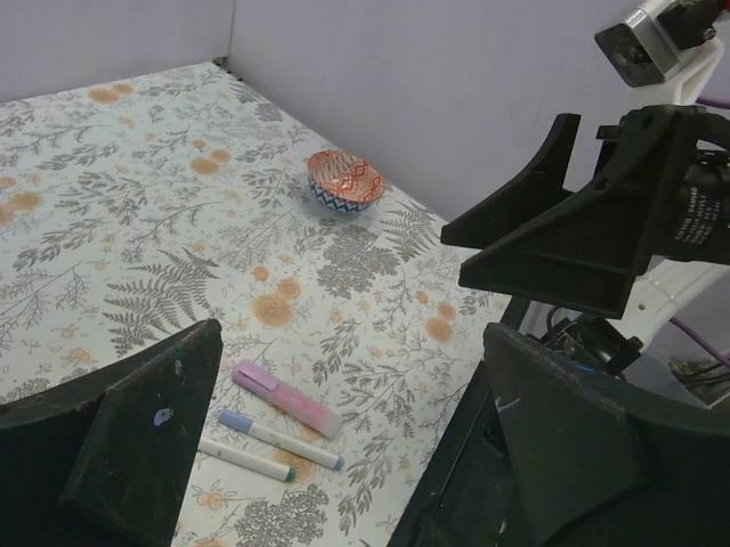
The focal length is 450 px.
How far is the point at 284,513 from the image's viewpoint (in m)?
0.377

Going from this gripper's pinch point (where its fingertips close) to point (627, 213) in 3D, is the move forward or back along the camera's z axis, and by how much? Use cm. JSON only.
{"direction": "forward", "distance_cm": 6.2}

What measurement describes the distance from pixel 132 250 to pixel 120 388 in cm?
46.5

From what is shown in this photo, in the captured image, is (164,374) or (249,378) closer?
(164,374)

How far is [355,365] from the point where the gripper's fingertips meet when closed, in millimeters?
364

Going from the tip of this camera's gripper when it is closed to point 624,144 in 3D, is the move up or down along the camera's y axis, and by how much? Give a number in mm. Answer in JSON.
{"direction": "up", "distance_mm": 81}

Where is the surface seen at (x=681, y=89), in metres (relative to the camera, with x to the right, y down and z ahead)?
(0.175, -0.101, 0.237)

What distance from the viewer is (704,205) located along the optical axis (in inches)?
9.22

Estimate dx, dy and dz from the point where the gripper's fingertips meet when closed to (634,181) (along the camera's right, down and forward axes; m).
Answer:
(0.130, -0.062, 0.055)

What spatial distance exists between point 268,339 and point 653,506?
0.445 m

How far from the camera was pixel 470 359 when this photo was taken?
57.1 centimetres

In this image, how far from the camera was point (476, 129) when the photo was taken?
71.2 cm

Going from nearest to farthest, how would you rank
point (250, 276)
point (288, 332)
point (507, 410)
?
1. point (507, 410)
2. point (288, 332)
3. point (250, 276)

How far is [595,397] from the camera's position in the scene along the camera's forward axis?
0.084 m

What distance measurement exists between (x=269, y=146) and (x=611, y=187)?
2.017 ft

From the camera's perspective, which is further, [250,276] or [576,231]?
[250,276]

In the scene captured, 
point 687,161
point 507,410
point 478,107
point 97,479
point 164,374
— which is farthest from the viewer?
point 478,107

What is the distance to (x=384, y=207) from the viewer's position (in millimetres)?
729

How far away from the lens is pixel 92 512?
0.256 ft

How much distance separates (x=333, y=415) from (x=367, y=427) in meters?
0.042

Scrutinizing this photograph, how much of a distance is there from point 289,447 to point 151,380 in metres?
0.338

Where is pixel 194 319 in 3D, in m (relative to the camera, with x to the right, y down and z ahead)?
(-0.170, 0.044, 0.471)

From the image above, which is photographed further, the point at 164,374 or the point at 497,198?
the point at 497,198

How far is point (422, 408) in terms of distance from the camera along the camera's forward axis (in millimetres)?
496

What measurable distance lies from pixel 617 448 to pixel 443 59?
72.1 cm

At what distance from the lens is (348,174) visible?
2.283 feet

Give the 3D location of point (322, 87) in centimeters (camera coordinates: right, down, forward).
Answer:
(-6.2, -34.9, 81.7)
